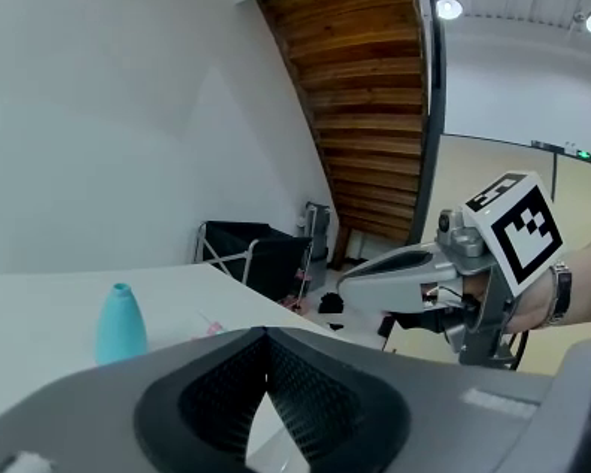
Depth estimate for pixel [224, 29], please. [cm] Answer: Estimated at 116.0 centimeters.
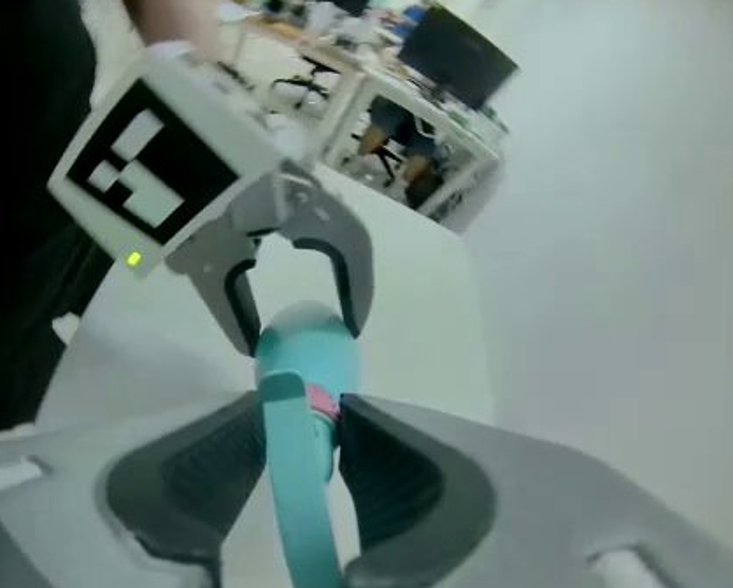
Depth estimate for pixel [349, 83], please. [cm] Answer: Estimated at 110.9 centimeters.
